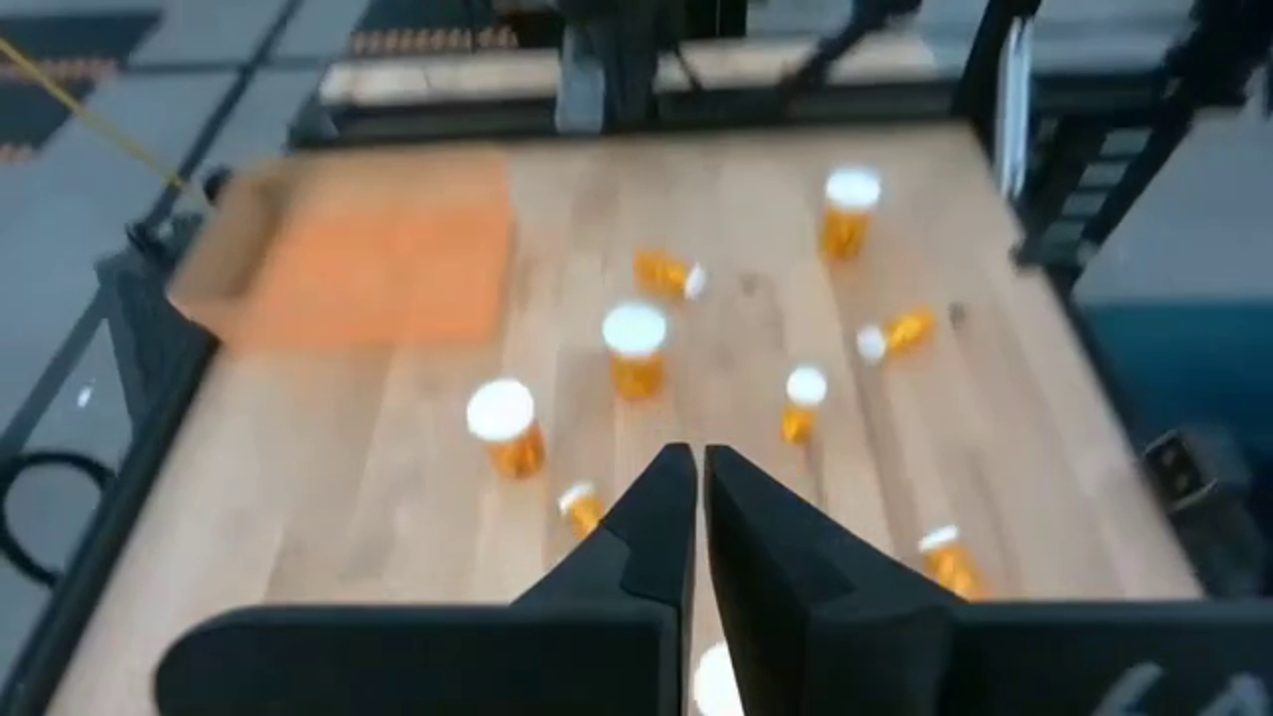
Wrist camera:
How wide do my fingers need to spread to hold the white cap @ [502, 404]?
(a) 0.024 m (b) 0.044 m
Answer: b
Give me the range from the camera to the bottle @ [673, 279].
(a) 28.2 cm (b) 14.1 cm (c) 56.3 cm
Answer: c
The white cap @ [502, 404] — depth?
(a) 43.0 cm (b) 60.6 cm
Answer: a
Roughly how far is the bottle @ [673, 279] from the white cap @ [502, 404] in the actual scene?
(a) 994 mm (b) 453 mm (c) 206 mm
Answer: c
